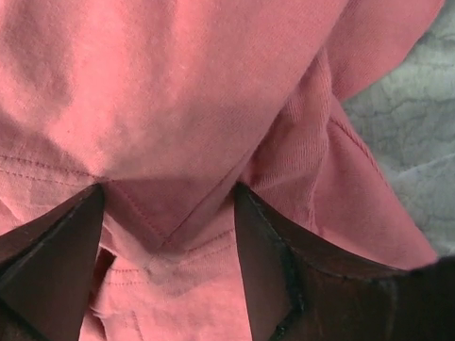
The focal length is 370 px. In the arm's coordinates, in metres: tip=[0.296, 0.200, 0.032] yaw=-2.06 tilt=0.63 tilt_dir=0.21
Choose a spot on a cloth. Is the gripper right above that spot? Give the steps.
Cloth: at (167, 63)
Spot straight below the gripper: (167, 194)
Error right in the image: about 0.013 m
Error up in the image: about 0.057 m
Image right, in the arm's axes = (cos(yaw), sin(yaw)) = (cos(-2.06), sin(-2.06)) = (-0.470, -0.883)
Image up, in the arm's axes = (-sin(yaw), cos(yaw)) = (0.883, -0.470)
Move = error right * image right + error up * image up = 0.013 * (-0.470, -0.883) + 0.057 * (0.883, -0.470) = (0.044, -0.038) m
New position = tip + move = (0.296, 0.200) + (0.044, -0.038) = (0.340, 0.162) m
Distance to move = sqrt(0.044^2 + (-0.038)^2) = 0.058 m
Lined up (within 0.02 m)? 0.058 >= 0.02, so no
